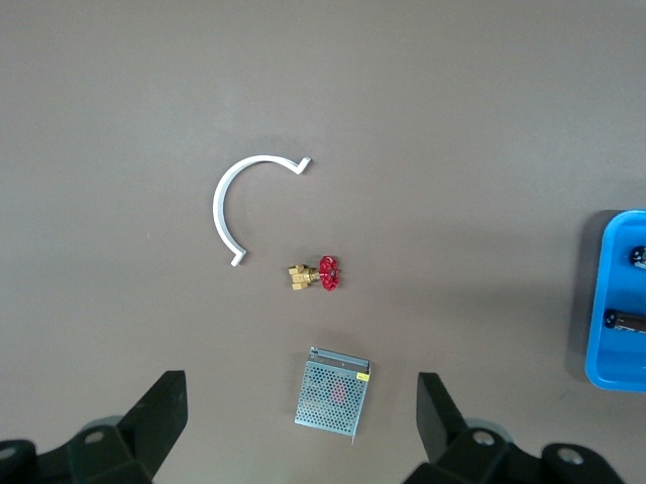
- Give me the range from the camera to pixel (203, 366). Give it in inches. Just the number.
= 26.0
- Give me the range from the camera to pixel (340, 427). Give it in inches. Just the number.
= 24.3
- Give me the range from the camera to pixel (336, 127). Give it in inches. Just the number.
= 22.7
- Give me the range from the camera to pixel (35, 456). Give it in inches. Just the number.
= 4.0
- Give me the range from the camera to pixel (615, 107). Give it in inches. Just the number.
= 21.1
